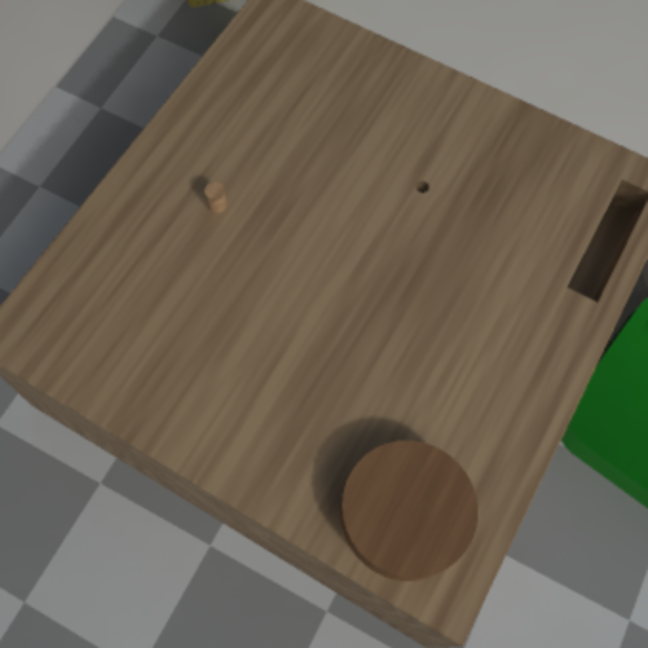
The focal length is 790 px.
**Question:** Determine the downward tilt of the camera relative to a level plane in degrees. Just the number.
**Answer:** 67

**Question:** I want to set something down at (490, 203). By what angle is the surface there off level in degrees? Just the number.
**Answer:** 0

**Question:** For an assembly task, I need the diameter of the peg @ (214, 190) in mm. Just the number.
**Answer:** 7

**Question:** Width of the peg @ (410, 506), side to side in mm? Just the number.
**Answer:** 40

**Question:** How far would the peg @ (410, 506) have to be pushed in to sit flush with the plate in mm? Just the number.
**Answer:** 13

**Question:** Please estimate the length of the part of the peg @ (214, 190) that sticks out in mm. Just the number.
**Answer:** 10

